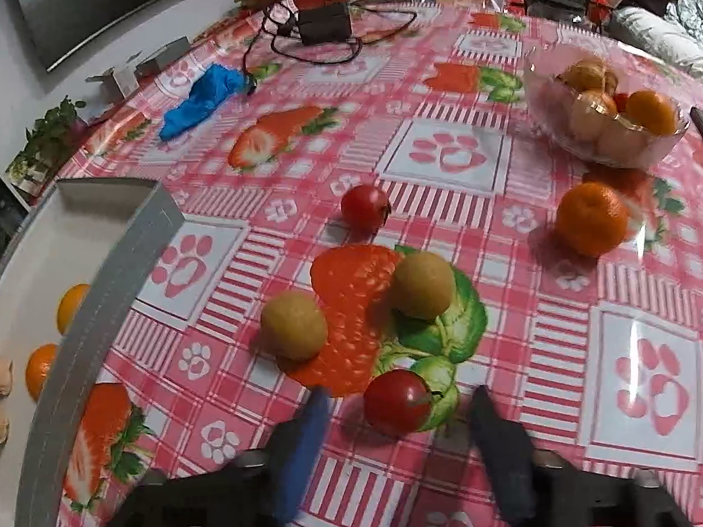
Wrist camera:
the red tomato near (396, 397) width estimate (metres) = 0.022
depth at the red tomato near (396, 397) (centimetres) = 10.9
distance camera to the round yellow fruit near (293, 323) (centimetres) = 12.2
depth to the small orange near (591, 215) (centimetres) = 13.4
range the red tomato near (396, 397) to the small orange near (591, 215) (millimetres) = 115
